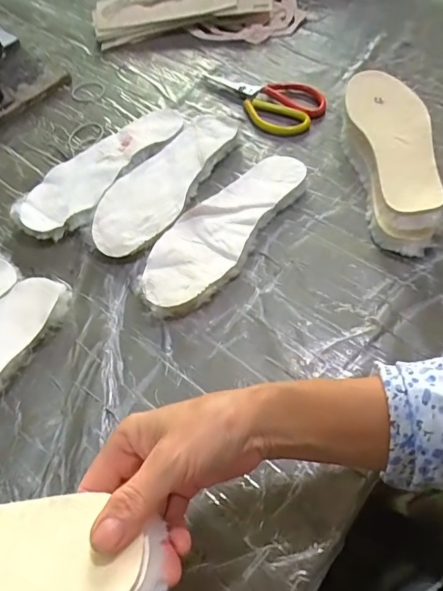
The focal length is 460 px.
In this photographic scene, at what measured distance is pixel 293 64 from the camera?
0.687m

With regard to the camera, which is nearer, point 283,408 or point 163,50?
point 283,408

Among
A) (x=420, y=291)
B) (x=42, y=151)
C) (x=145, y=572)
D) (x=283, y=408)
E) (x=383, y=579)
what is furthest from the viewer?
(x=42, y=151)

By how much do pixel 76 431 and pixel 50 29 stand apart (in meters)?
0.693

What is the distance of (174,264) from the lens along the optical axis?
479mm

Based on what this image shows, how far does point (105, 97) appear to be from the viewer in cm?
67.4

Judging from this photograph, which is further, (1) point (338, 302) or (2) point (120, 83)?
(2) point (120, 83)

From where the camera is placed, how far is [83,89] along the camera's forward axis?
0.686 meters

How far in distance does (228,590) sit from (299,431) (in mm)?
138

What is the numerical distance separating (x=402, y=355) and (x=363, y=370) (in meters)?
0.043

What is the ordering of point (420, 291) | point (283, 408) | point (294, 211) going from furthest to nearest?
1. point (294, 211)
2. point (420, 291)
3. point (283, 408)

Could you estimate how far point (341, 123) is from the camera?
591mm

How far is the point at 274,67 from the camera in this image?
69.6 cm

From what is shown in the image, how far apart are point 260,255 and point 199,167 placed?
14.6 centimetres

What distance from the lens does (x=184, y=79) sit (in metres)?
0.685

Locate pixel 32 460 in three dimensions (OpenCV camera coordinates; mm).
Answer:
(-158, 139, 385)

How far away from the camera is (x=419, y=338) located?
430 mm

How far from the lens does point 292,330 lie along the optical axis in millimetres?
445

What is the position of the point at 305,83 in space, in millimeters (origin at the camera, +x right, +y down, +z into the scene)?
(121, -303, 659)

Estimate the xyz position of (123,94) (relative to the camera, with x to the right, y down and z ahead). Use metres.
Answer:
(-0.144, -0.295, 0.676)

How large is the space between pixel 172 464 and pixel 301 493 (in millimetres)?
157

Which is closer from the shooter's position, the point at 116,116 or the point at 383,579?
the point at 383,579

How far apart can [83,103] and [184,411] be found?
555 millimetres
